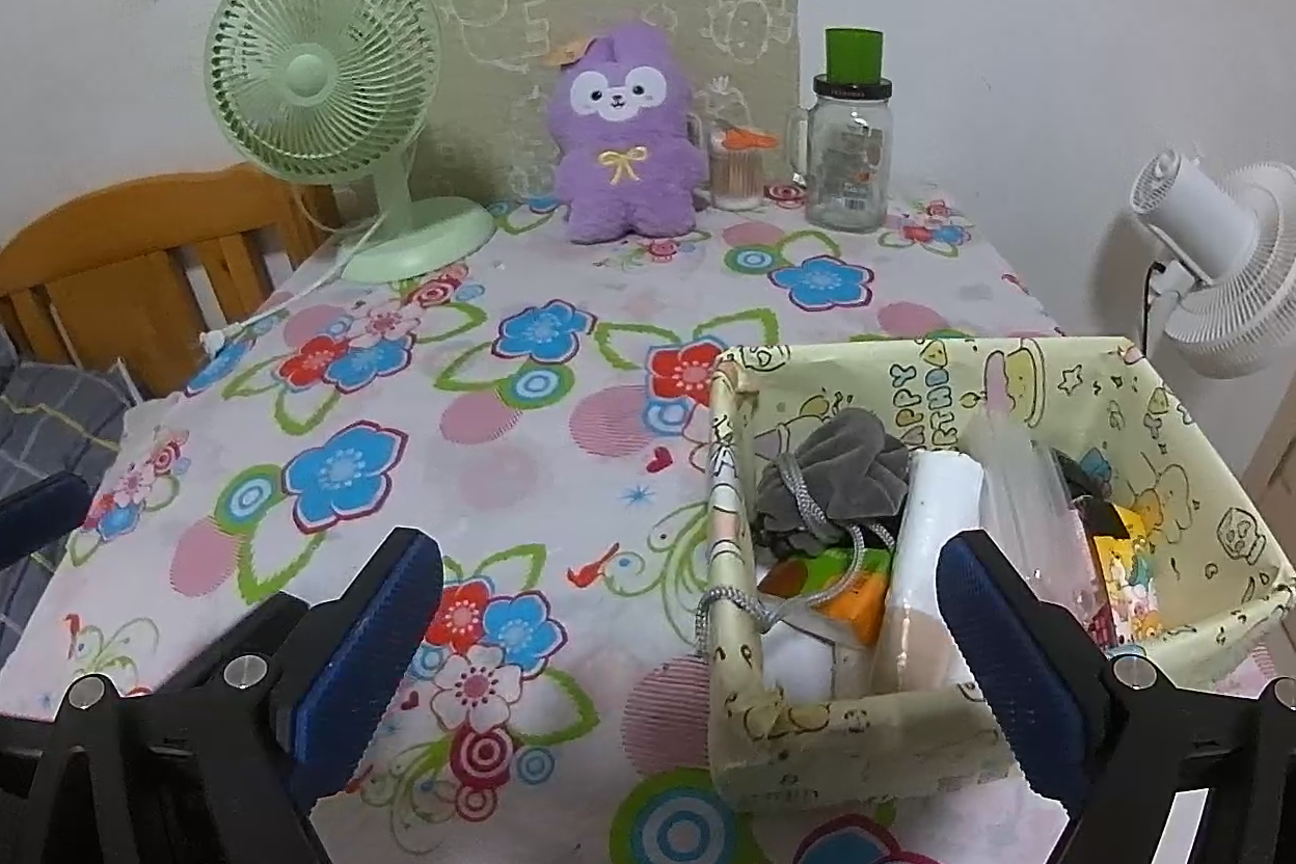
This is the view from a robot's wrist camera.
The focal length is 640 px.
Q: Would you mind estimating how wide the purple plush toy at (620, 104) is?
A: 127 mm
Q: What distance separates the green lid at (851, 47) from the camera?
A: 496 mm, roughly.
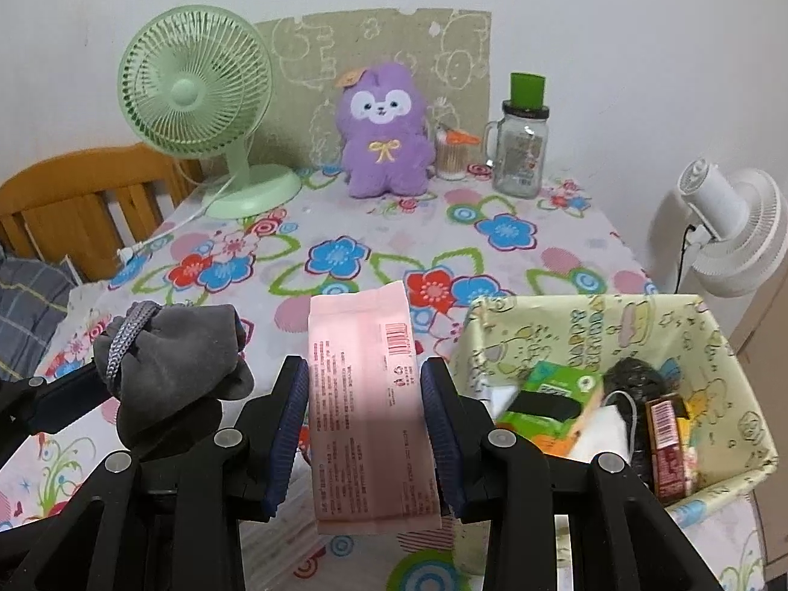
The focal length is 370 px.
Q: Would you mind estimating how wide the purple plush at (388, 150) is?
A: 127 mm
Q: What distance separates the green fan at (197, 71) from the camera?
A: 369 mm, roughly.
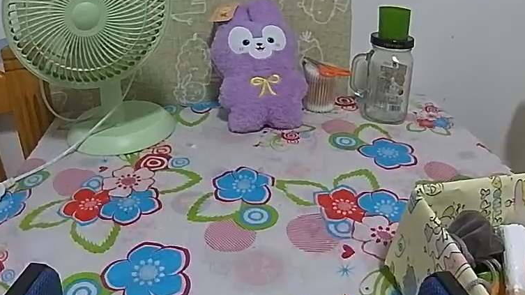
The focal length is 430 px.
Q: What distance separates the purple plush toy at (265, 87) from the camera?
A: 644 mm, roughly.
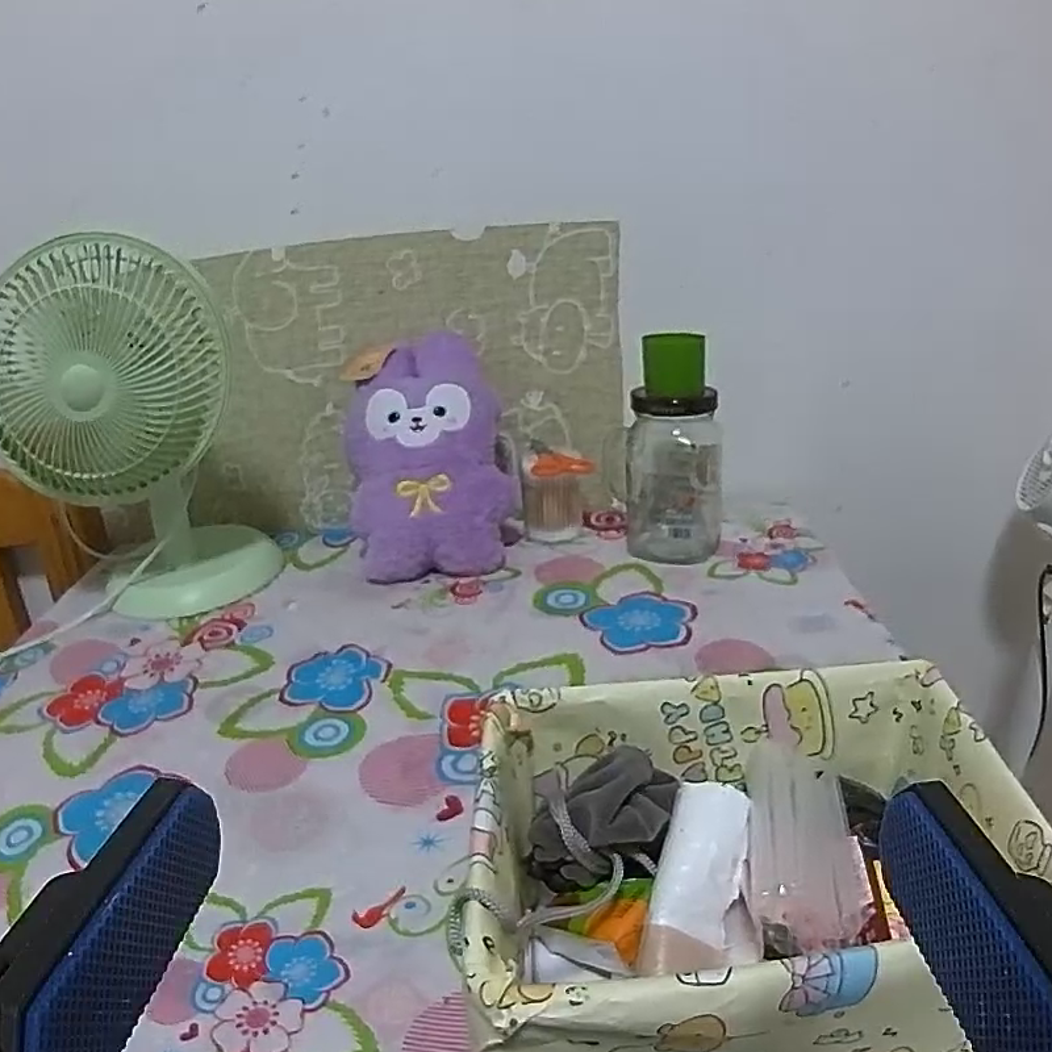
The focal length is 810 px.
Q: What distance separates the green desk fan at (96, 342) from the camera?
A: 507 mm, roughly.
